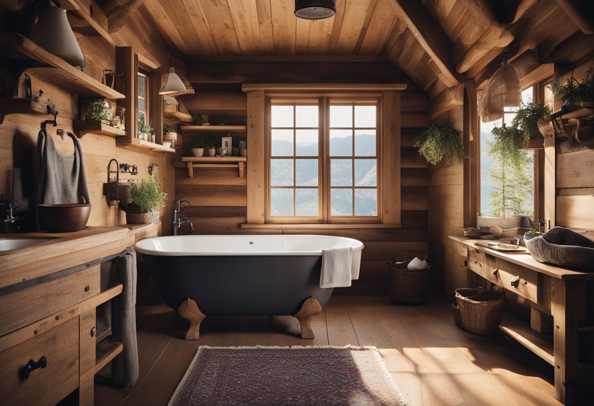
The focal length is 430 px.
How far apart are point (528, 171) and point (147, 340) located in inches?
130

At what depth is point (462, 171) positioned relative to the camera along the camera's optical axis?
13.1ft

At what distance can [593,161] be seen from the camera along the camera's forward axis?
8.34 ft

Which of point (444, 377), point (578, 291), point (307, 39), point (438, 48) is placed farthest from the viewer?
point (307, 39)

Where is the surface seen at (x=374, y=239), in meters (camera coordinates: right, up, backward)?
(0.86, -0.41, -4.84)

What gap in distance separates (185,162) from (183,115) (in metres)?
0.56

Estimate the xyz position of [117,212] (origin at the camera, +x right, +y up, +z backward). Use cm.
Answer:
(-152, -8, -367)

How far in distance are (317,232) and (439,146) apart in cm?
158

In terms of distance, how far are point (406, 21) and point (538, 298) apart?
2.39 meters

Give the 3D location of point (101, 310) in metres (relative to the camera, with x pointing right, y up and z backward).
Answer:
(-1.09, -0.60, -2.43)

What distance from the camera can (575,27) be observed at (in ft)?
8.63

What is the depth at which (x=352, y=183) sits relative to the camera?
494 centimetres

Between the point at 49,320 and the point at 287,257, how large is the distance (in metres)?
1.80

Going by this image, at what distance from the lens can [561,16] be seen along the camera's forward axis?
272 cm

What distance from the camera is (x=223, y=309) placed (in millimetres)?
3387

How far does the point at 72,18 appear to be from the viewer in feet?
8.72

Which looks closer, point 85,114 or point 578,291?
point 578,291

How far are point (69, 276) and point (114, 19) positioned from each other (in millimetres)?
2185

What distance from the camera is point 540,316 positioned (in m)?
2.98

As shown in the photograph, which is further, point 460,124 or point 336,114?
point 336,114

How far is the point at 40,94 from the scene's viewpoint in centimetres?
241

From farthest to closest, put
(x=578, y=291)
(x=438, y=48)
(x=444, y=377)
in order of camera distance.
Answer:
(x=438, y=48) > (x=444, y=377) > (x=578, y=291)

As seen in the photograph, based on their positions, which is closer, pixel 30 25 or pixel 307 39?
pixel 30 25
